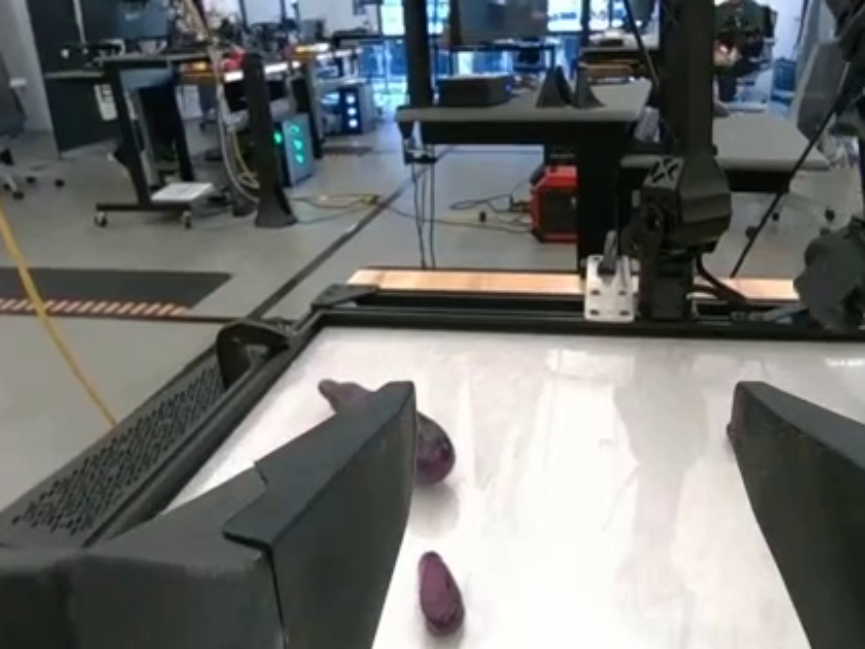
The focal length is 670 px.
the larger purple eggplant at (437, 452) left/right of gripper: Left
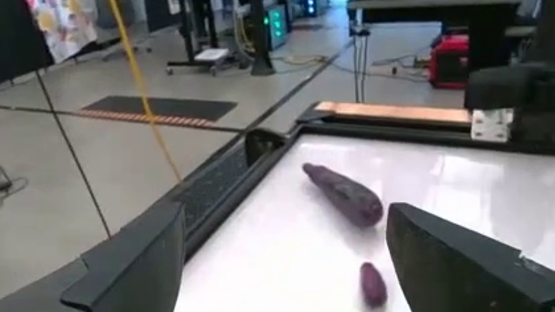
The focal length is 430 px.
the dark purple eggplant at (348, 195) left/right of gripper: Right
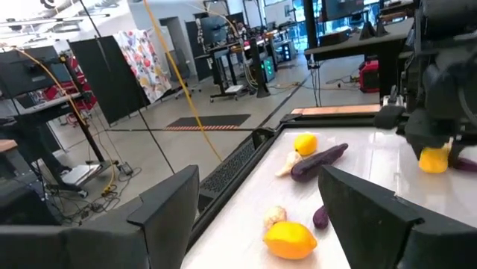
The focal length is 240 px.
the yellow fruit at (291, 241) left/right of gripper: Right
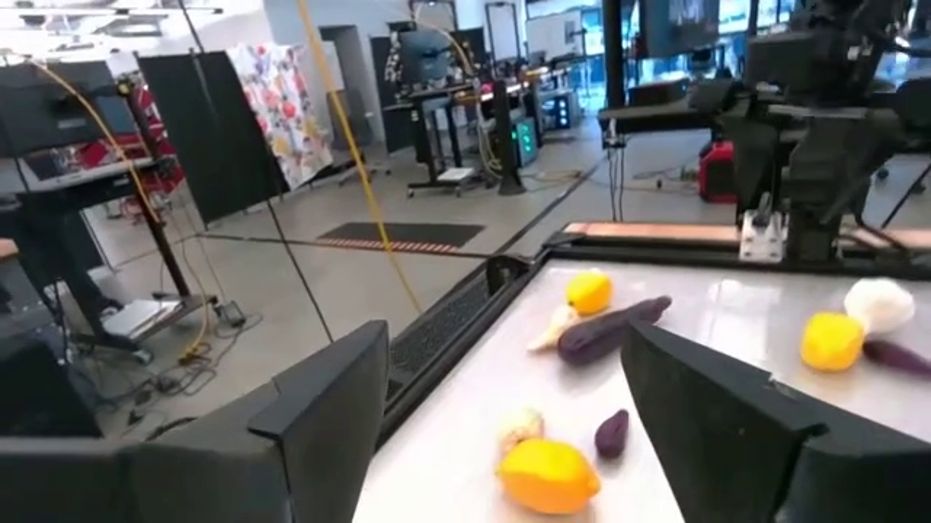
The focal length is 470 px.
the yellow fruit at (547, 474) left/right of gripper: Right
